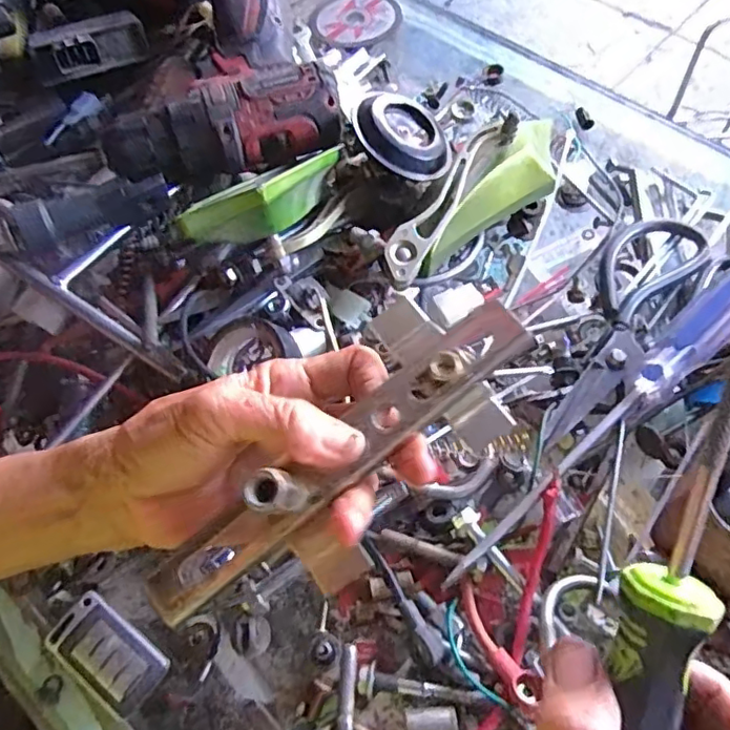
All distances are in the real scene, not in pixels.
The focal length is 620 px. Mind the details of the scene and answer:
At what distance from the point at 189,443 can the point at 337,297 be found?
0.531 feet

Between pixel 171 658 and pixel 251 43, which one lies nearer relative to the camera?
pixel 171 658

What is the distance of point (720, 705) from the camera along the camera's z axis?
0.641 ft

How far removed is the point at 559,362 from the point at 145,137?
0.277m

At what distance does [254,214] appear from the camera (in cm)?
30.3

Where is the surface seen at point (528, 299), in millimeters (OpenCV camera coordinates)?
(103, -41, 389)

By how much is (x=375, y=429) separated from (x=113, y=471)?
114 mm

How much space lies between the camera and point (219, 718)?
29.6 cm

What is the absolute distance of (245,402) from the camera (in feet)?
0.780

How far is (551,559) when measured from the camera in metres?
0.316

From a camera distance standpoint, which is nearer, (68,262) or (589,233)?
(68,262)

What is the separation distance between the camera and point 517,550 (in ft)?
1.067

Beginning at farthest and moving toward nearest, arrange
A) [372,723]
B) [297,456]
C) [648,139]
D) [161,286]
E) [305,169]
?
[648,139] → [161,286] → [305,169] → [372,723] → [297,456]

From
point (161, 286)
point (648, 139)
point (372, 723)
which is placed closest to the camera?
point (372, 723)

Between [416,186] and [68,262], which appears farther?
[416,186]

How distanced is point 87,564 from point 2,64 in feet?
1.209

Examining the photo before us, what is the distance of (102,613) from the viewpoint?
31.1 cm

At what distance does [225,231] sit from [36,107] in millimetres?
262

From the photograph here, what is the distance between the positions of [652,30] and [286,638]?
2.262m

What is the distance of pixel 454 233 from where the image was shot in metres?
0.369

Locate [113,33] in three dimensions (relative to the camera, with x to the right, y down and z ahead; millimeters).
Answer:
(-182, -241, 442)

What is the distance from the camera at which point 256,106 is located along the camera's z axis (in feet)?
1.206

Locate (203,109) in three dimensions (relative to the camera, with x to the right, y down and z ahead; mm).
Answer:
(-96, -152, 364)
